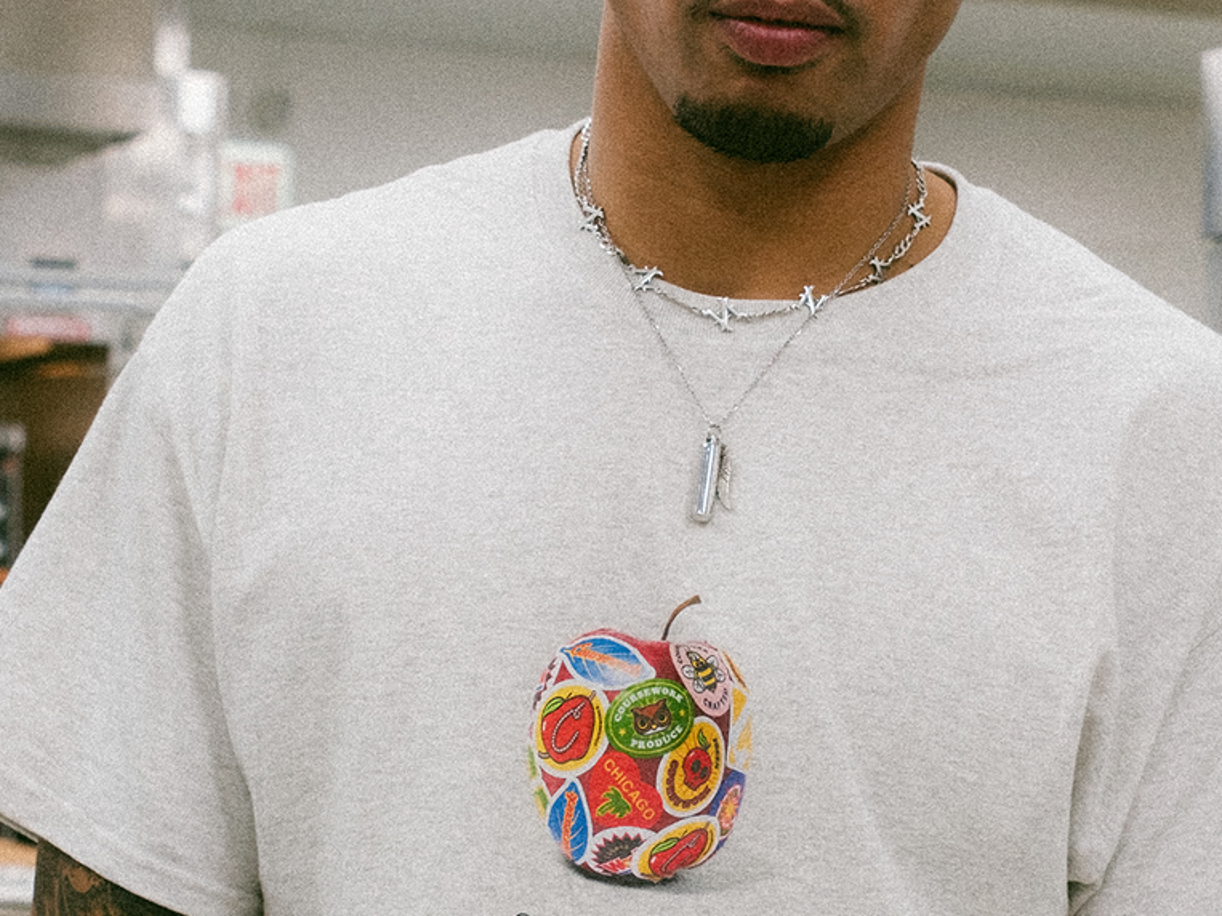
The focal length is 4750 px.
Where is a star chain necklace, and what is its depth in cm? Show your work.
Pixel: (740, 313)
Edge pixels: (657, 341), (926, 231)
Apparent size = √((926 − 657)² + (341 − 231)²) = 291 px
True size ≈ 11.6 cm
Depth = focal length × true size / apparent size = 4750 × 11.6 / 291 = 189.3 cm
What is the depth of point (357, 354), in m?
1.891
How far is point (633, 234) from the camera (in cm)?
191.6
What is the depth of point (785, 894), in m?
1.812
